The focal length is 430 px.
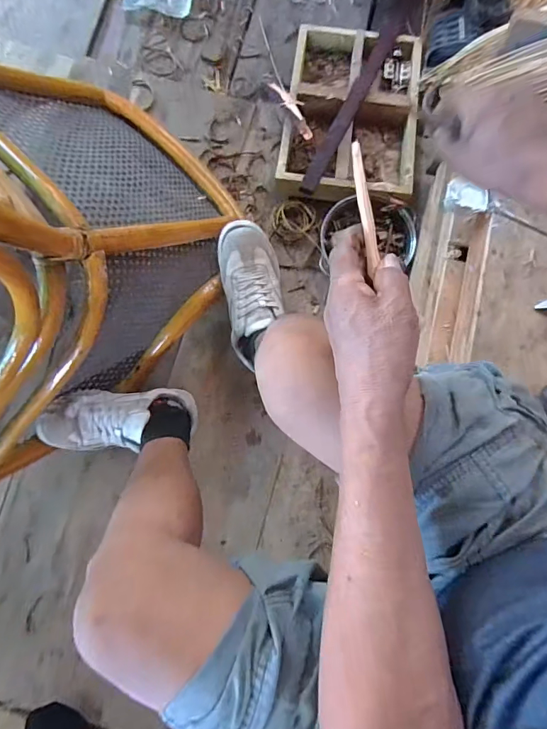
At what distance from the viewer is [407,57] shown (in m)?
0.84

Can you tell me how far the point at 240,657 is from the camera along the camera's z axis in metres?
0.35

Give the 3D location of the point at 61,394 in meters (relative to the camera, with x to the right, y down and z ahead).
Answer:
(-0.331, 0.046, 0.674)

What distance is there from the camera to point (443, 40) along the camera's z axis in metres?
0.78

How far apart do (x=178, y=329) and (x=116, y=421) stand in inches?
6.97

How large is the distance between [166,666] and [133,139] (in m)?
0.80

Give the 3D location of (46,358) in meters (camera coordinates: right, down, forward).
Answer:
(-0.268, -0.008, 0.506)

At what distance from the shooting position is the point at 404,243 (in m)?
0.80

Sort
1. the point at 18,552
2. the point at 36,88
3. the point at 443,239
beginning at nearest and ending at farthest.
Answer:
1. the point at 443,239
2. the point at 36,88
3. the point at 18,552

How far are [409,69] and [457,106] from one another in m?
0.66

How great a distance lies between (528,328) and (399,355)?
1.082 feet

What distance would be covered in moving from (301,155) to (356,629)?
0.80 meters

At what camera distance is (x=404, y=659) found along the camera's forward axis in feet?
0.80

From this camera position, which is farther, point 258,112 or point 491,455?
point 258,112

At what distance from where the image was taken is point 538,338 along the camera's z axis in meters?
0.51

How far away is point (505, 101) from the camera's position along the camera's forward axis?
29.5 cm

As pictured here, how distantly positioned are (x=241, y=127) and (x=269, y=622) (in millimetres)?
870

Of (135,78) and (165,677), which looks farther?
(135,78)

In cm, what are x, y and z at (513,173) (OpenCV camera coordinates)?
(17.9, -14.3, 30.8)

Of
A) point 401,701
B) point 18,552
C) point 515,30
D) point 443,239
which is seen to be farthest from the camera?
point 18,552

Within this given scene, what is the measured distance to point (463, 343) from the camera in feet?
1.74

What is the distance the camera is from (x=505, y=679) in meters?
0.25

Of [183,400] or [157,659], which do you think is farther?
[183,400]
